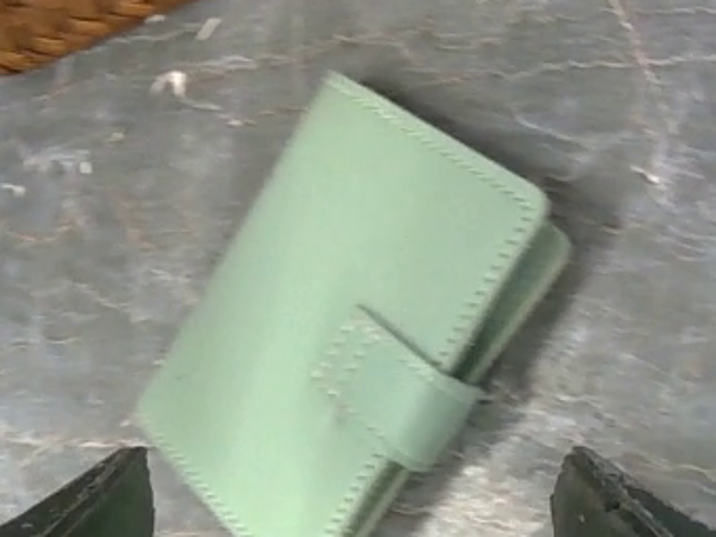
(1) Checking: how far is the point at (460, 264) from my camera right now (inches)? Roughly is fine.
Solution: About 7 inches.
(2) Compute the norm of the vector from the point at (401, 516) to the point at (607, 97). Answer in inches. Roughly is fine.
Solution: About 4 inches.
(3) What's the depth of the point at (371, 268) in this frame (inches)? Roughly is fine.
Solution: About 8 inches.
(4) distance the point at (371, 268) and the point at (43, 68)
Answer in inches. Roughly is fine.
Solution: About 6 inches.
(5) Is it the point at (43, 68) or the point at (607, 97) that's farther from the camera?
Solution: The point at (43, 68).
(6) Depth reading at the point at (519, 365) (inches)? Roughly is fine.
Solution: About 8 inches.
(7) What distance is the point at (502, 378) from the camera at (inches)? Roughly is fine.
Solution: About 8 inches.
